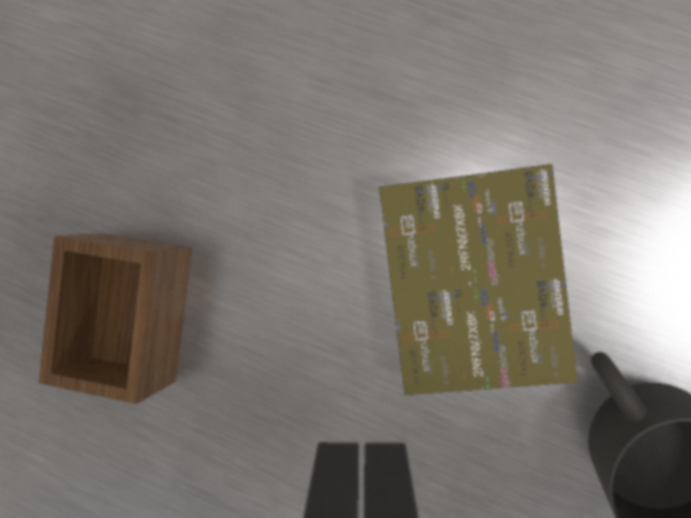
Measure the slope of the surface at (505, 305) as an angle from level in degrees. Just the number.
0

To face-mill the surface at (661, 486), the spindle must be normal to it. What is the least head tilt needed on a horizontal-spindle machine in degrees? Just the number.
90

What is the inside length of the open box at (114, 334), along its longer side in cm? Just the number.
7

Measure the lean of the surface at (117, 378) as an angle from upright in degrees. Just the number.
0

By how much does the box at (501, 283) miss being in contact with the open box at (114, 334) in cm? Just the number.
13

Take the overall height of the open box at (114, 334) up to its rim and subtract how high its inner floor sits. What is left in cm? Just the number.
4

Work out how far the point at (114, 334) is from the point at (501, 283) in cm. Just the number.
25

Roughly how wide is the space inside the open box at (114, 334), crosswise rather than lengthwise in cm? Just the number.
5

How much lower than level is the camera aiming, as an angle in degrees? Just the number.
77

